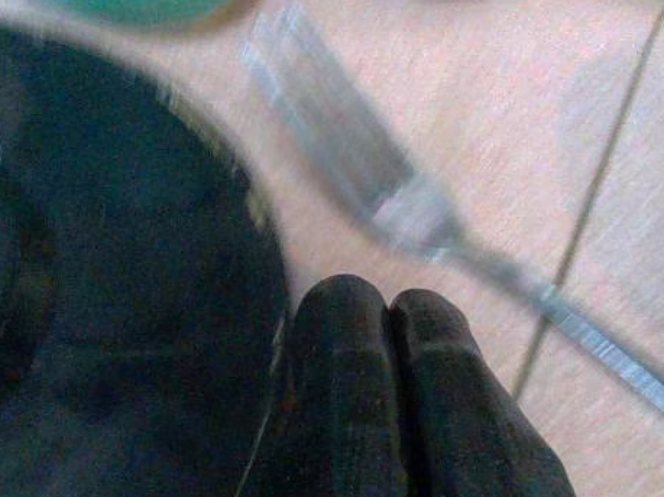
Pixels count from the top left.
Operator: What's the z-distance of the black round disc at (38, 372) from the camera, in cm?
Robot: 9.9 cm.
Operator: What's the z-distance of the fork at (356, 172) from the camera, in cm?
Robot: 14.4 cm.
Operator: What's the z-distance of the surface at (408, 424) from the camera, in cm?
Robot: 6.5 cm.
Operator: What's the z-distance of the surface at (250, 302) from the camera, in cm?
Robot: 10.6 cm.
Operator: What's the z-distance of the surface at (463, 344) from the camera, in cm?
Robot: 7.9 cm.
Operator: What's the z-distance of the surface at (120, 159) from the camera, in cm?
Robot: 12.4 cm.
